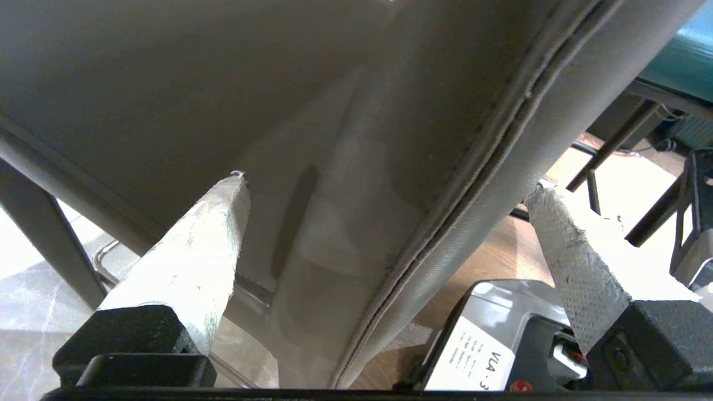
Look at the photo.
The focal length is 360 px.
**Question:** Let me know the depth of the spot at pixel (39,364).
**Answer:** Somewhere near 62.2 centimetres.

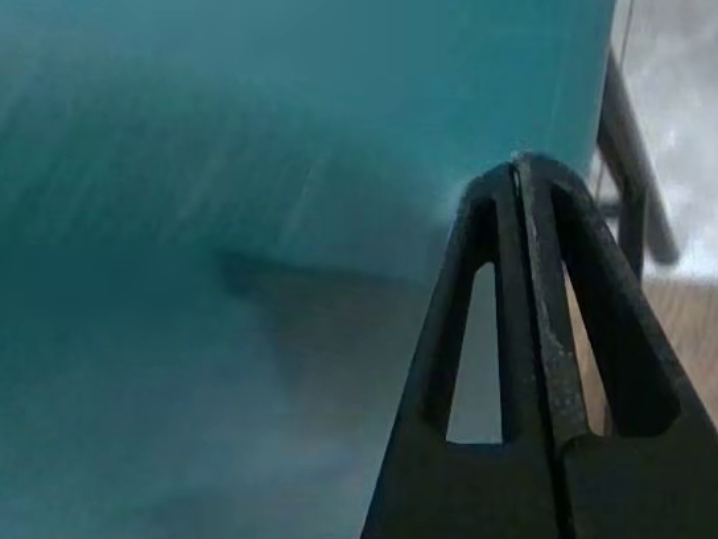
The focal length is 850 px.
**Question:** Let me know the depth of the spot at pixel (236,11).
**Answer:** Somewhere near 25.0 centimetres.

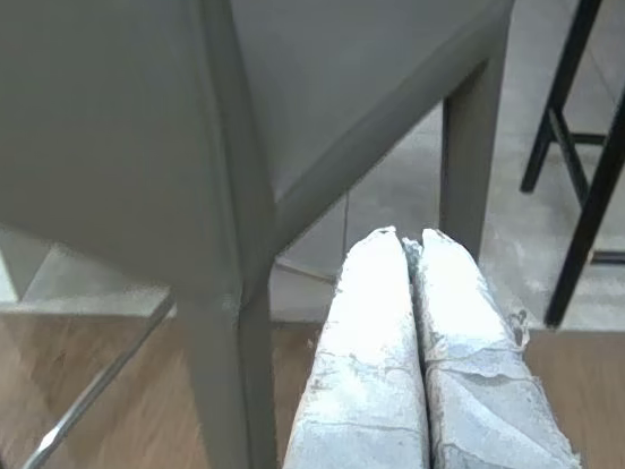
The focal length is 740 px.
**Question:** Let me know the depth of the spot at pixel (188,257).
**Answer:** Somewhere near 36.2 centimetres.

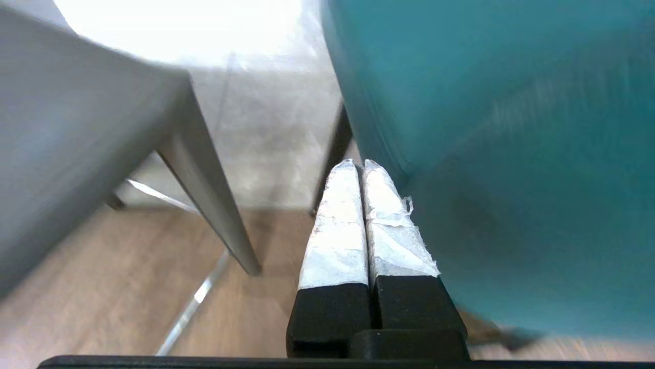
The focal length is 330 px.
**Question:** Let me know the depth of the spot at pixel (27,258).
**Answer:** Somewhere near 22.3 centimetres.

